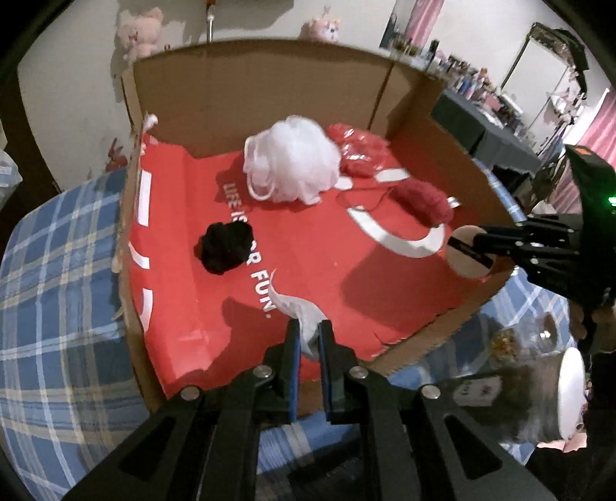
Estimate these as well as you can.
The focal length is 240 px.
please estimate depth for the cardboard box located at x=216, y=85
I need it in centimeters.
From the lens, the cardboard box located at x=216, y=85 is about 16.2 centimeters away.

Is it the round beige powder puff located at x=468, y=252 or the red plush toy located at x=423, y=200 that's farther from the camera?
Ranking the round beige powder puff located at x=468, y=252 and the red plush toy located at x=423, y=200 by depth, the farther comes out as the red plush toy.

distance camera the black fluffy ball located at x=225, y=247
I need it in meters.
The black fluffy ball located at x=225, y=247 sits 0.156 meters from the camera.

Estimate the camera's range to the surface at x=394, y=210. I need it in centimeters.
The estimated depth of the surface at x=394, y=210 from the camera is 24.8 centimeters.

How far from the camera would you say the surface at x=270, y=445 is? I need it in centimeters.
The camera is separated from the surface at x=270, y=445 by 12.4 centimeters.

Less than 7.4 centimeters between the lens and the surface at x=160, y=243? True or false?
false

